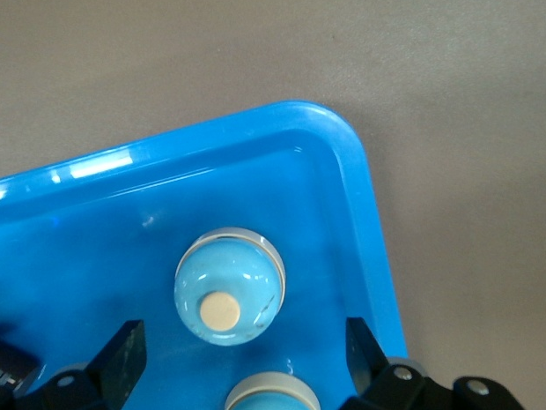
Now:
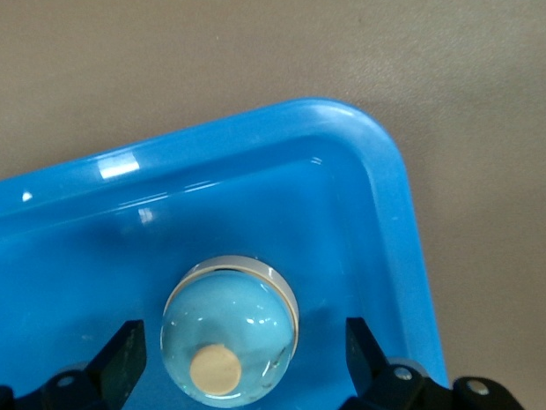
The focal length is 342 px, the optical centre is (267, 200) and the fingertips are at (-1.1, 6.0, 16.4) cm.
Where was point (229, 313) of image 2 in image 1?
[230, 270]
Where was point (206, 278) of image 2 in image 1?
[210, 244]
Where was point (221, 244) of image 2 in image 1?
[221, 219]
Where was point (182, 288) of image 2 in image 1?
[190, 254]
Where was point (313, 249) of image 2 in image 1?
[297, 223]
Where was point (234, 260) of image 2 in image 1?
[233, 230]
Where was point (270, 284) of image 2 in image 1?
[262, 249]
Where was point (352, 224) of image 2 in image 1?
[328, 201]
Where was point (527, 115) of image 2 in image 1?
[465, 114]
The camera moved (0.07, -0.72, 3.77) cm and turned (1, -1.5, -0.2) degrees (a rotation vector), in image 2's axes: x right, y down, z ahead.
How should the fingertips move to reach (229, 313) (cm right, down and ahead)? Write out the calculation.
In image 1: (230, 270)
Lens distortion: small
Without the rotation = (230, 270) rotated by (-1, 1.5, 0.2) degrees = (239, 276)
Parallax in y = 276 − 313 = -37 px
Pixels from centre = 276 − 200 = 76 px
Depth = (focal length × move down − pixels from centre × move ahead) ÷ parallax = (342 × (-0.72) − 76 × 3.77) ÷ (-37) = (-246.24 − 286.52) ÷ (-37) = -532.76 ÷ (-37) = 14.4 cm
Right of the camera = (x − centre x) × depth ÷ focal length = (229 − 267) × 14.4 ÷ 342 = -1.6 cm
Down from the camera = (y − centre y) × depth ÷ focal length = (313 − 200) × 14.4 ÷ 342 = 4.8 cm
From the fingertips = (right, down, depth) − fingertips = (-1.6, 4.8, 14.4) − (-1.1, 6.0, 16.4) = (-0.5, -1.2, -2.0) cm
Would closing now pinch that exact spot? maybe
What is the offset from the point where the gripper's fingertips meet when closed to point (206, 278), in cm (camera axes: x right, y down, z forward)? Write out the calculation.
In image 1: (210, 244)
Lens distortion: small
Without the rotation = (210, 244) rotated by (-1, 1.5, 0.2) degrees = (219, 250)
Parallax in y = 250 − 278 = -28 px
Pixels from centre = 250 − 200 = 50 px
Depth = (focal length × move down − pixels from centre × move ahead) ÷ parallax = (342 × (-0.72) − 50 × 3.77) ÷ (-28) = (-246.24 − 188.5) ÷ (-28) = -434.74 ÷ (-28) = 15.5 cm
Right of the camera = (x − centre x) × depth ÷ focal length = (206 − 267) × 15.5 ÷ 342 = -2.8 cm
Down from the camera = (y − centre y) × depth ÷ focal length = (278 − 200) × 15.5 ÷ 342 = 3.5 cm
From the fingertips = (right, down, depth) − fingertips = (-2.8, 3.5, 15.5) − (-1.1, 6.0, 16.4) = (-1.7, -2.5, -0.9) cm
Would closing now pinch that exact spot? no
